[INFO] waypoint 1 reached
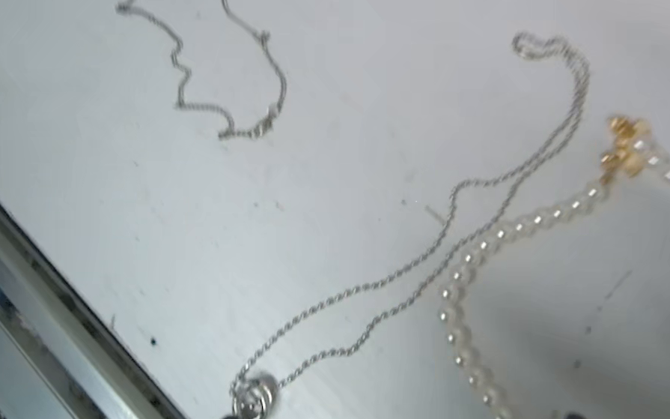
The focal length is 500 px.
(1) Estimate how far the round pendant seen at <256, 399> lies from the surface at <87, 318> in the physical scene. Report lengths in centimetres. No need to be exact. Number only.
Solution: 8
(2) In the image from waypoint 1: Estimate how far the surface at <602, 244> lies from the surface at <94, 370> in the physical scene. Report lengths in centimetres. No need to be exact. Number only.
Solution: 21
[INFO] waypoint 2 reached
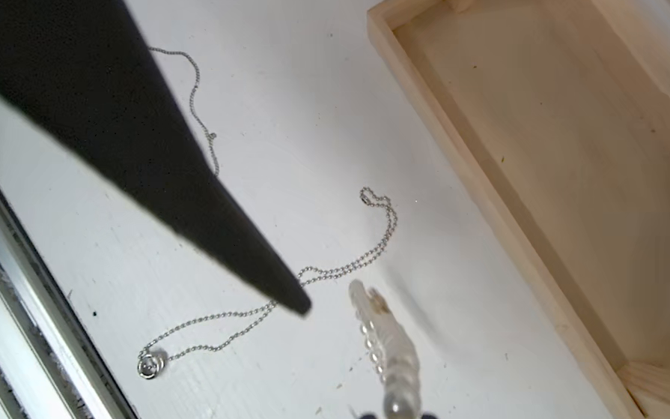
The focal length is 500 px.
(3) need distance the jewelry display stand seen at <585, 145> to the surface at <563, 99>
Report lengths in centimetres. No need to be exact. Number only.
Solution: 4
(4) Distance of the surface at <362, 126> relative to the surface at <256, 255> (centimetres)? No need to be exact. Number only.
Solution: 28
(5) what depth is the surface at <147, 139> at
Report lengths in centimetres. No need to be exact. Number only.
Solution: 7
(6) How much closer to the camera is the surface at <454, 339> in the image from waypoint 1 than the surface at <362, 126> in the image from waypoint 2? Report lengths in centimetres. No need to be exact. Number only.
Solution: 17
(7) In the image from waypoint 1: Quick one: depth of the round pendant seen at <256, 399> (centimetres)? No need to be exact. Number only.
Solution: 21
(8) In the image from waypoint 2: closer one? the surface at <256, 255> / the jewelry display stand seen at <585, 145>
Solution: surface at <256, 255>
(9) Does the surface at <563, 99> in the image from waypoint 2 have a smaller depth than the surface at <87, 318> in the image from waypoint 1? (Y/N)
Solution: N
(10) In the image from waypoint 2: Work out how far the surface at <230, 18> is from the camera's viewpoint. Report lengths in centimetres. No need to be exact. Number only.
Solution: 38
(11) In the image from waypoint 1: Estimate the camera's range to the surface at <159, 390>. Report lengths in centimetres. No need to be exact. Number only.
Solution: 22
